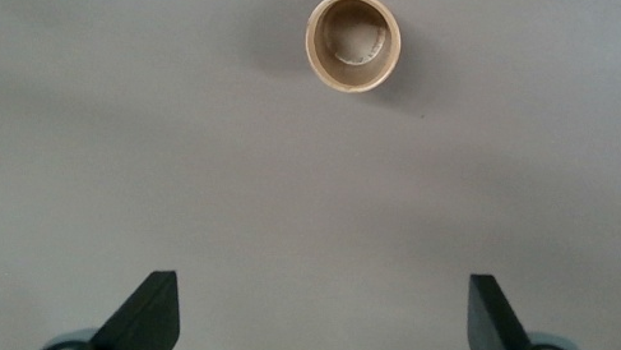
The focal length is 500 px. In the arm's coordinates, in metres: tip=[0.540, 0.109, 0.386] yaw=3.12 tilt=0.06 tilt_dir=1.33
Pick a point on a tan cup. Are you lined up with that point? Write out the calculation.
Tan cup: pixel (353, 33)
Going straight down, the gripper lands at: (352, 97)
Gap right in the image ≈ 0.002 m
Gap up in the image ≈ 0.071 m
Image right, in the arm's axes = (cos(yaw), sin(yaw)) = (cos(3.12), sin(3.12)) = (-1.000, 0.022)
Image up, in the arm's axes = (-sin(yaw), cos(yaw)) = (-0.022, -1.000)
Move = gap right * image right + gap up * image up = 0.002 * (-1.000, 0.022) + 0.071 * (-0.022, -1.000) = (-0.004, -0.071) m
New position = tip + move = (0.540, 0.109) + (-0.004, -0.071) = (0.536, 0.038) m
Length of the move = sqrt((-0.004)^2 + (-0.071)^2) = 0.071 m
Lined up (within 0.02 m)? 0.071 >= 0.02, so no
